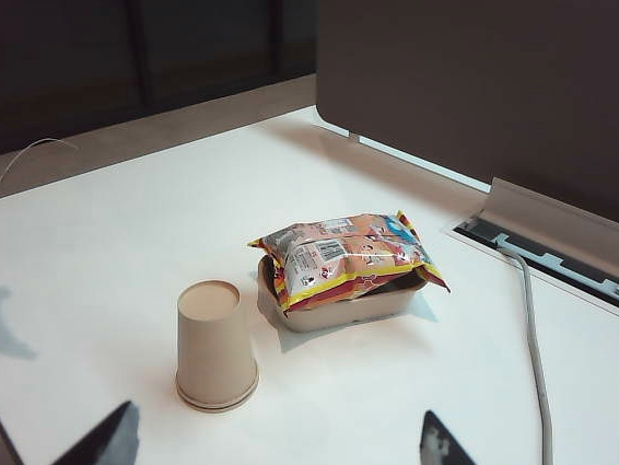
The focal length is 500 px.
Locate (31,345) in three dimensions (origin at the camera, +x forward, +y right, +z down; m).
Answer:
(0.515, -0.280, 0.113)

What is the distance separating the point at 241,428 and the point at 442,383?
0.194 m

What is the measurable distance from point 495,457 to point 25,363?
44.1cm

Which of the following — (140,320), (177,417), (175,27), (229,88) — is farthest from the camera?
(229,88)

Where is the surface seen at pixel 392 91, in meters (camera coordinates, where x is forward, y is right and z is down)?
(0.846, 0.142, -0.242)

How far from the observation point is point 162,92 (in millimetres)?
3153

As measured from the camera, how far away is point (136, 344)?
0.519m

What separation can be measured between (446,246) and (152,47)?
9.177 ft

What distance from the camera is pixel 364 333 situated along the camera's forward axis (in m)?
0.536

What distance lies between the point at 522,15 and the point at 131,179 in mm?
626

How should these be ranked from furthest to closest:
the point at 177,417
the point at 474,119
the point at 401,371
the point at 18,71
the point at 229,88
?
the point at 229,88 → the point at 18,71 → the point at 474,119 → the point at 401,371 → the point at 177,417

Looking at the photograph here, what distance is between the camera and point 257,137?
38.91 inches

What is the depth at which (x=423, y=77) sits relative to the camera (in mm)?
786

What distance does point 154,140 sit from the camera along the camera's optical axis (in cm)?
288.2

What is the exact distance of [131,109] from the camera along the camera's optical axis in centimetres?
305.8

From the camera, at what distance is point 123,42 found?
2.853 meters

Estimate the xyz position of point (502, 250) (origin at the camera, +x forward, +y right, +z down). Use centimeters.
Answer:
(67.1, 26.3, 2.4)

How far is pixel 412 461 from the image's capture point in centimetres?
41.2

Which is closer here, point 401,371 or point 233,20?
point 401,371

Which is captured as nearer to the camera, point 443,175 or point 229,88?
point 443,175

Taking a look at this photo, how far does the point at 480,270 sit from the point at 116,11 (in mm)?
2778

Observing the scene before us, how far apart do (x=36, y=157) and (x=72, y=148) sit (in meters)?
0.183

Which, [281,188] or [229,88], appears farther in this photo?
[229,88]
